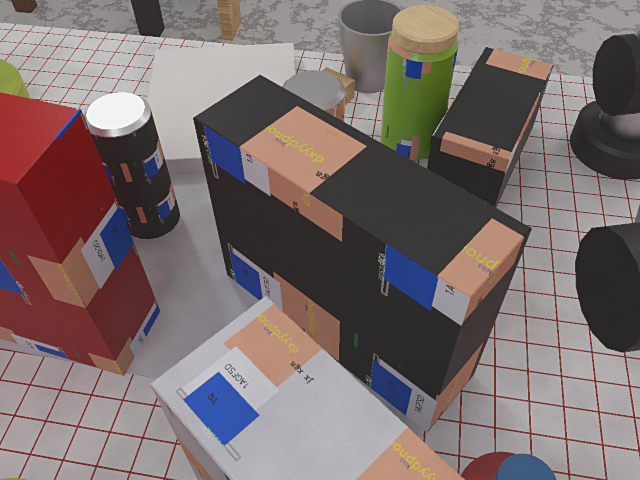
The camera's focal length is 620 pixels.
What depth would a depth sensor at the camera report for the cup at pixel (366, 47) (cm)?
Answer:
65.6 centimetres
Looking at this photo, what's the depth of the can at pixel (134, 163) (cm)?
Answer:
50.0 centimetres
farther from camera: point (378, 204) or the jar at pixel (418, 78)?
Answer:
the jar at pixel (418, 78)
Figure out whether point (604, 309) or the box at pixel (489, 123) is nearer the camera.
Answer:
point (604, 309)
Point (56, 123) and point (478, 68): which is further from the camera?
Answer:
point (478, 68)
